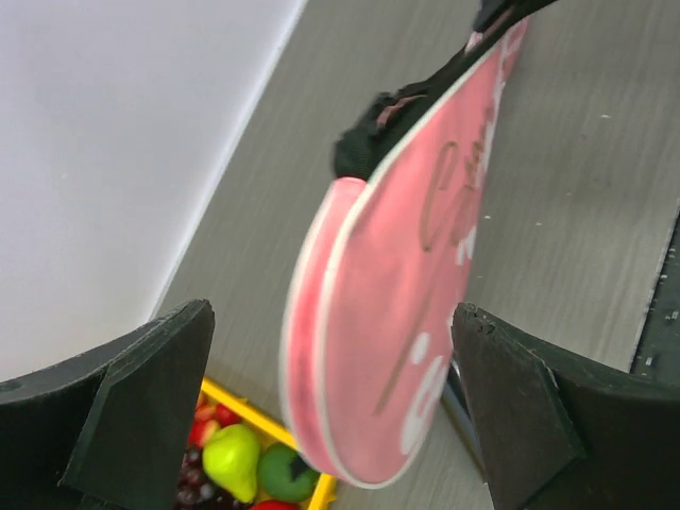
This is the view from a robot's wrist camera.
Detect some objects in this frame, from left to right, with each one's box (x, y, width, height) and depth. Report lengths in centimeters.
- red fruit: [194, 420, 27, 28]; 55.8 cm
- yellow basket: [201, 378, 136, 132]; 51.1 cm
- green pear: [203, 424, 57, 79]; 49.8 cm
- red fruit: [215, 404, 26, 23]; 57.4 cm
- dark green fruit: [257, 443, 63, 61]; 48.9 cm

